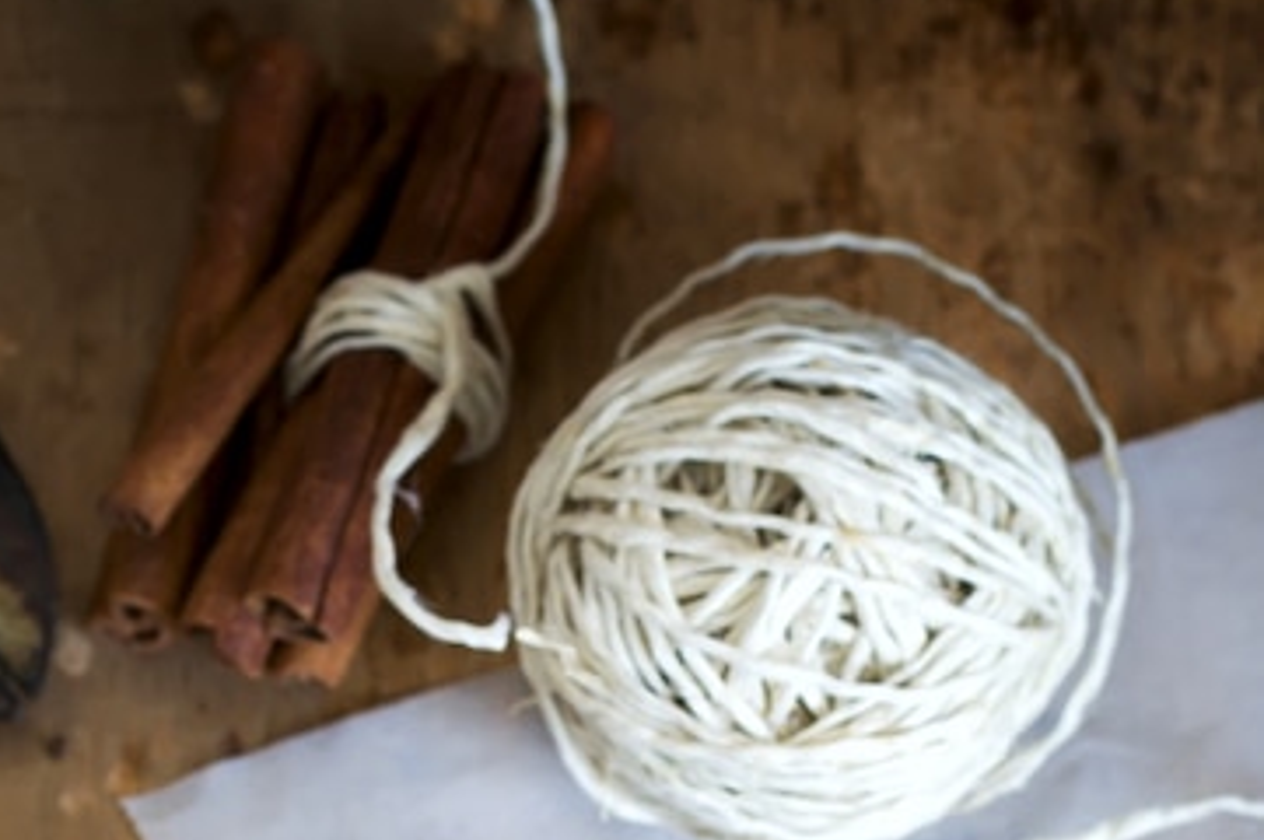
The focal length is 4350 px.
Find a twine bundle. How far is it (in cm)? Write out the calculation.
Position in the image: (803, 586)
Edge pixels: (516, 579), (1090, 586)
Apparent size = √((1090 - 516)² + (586 - 579)²) = 574 px
True size ≈ 6.5 cm
Distance from the camera = focal length × true size / apparent size = 4350 × 6.5 / 574 = 49.3 cm
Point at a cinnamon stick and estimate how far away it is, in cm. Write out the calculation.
Position in the image: (211, 299)
Edge pixels: (127, 642), (288, 40)
Apparent size = √((288 - 127)² + (642 - 40)²) = 623 px
True size ≈ 7.6 cm
Distance from the camera = focal length × true size / apparent size = 4350 × 7.6 / 623 = 53.1 cm
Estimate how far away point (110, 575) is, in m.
0.526
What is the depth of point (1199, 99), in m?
0.551
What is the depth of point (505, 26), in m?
0.554
